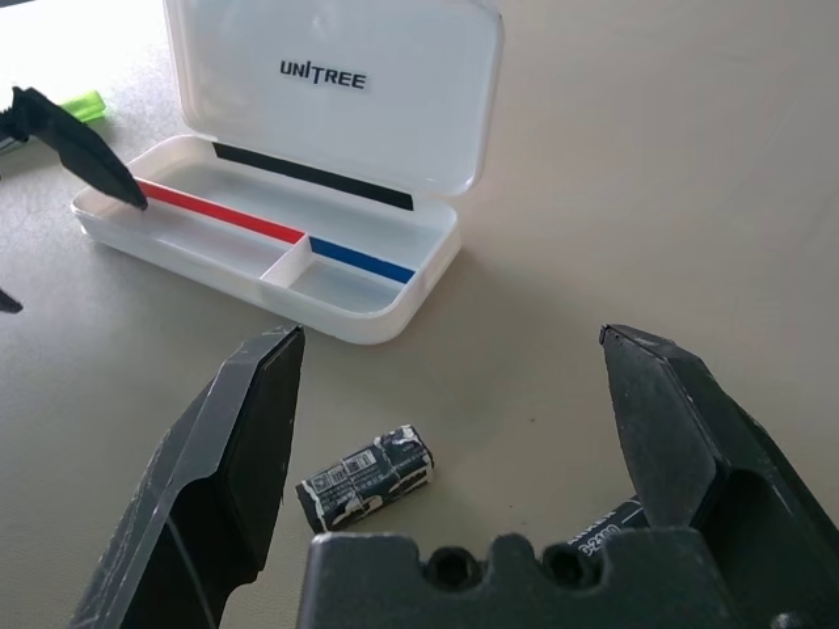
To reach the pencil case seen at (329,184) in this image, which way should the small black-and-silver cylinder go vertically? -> up
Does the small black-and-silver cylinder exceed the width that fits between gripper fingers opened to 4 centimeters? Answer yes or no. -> No
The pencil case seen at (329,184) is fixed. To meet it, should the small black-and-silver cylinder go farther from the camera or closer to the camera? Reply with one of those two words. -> farther
